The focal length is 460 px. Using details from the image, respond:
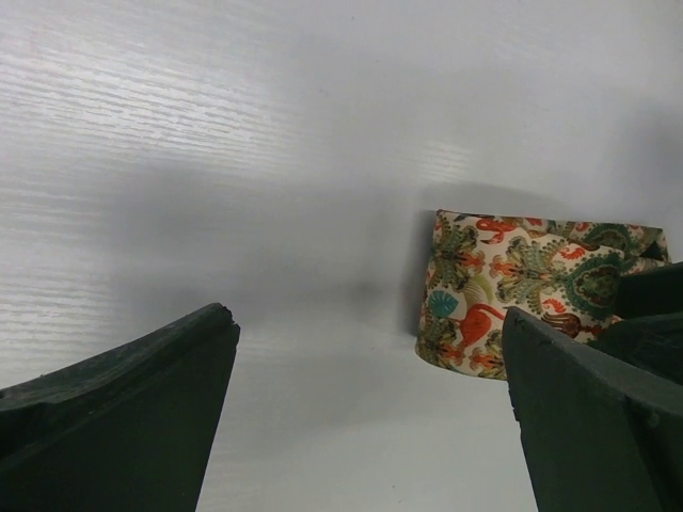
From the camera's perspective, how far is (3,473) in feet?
0.210

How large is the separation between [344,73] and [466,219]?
82 mm

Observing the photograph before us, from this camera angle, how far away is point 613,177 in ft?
0.855

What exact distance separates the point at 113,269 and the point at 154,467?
0.330ft

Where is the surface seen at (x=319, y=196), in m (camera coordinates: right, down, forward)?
(-0.009, -0.026, 0.203)

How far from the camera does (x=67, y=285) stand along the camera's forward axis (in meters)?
0.177

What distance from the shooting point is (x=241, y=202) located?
7.58 inches

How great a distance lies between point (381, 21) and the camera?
19.9 cm

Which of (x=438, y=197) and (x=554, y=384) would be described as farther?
(x=438, y=197)

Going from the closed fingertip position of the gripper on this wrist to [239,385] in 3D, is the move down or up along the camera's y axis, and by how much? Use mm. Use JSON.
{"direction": "down", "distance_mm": 38}

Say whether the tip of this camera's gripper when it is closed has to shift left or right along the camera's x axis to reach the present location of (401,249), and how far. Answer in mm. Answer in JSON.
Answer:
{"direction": "right", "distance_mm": 21}

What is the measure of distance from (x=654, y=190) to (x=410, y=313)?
0.183 m

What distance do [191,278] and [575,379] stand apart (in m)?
0.150

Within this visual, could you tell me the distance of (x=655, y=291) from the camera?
206mm

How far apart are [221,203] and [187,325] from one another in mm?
78

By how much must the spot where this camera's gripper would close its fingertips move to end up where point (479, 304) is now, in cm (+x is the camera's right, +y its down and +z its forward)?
(5.2, 0.3, 4.6)

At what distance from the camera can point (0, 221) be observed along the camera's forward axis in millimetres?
167

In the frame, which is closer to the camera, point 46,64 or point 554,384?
point 554,384

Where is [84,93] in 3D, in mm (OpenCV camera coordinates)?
(-89, -57, 169)

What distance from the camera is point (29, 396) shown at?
0.260 ft

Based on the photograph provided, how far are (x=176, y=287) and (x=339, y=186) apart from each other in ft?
0.261

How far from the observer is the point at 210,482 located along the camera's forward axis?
0.209 m

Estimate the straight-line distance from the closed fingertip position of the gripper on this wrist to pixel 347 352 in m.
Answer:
0.077

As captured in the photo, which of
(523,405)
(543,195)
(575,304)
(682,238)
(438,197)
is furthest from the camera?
(682,238)

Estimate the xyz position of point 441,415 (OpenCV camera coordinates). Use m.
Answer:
(0.055, 0.087, 0.247)

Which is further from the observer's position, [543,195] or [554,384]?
[543,195]

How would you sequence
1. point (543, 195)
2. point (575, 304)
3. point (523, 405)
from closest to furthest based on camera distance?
point (523, 405)
point (575, 304)
point (543, 195)
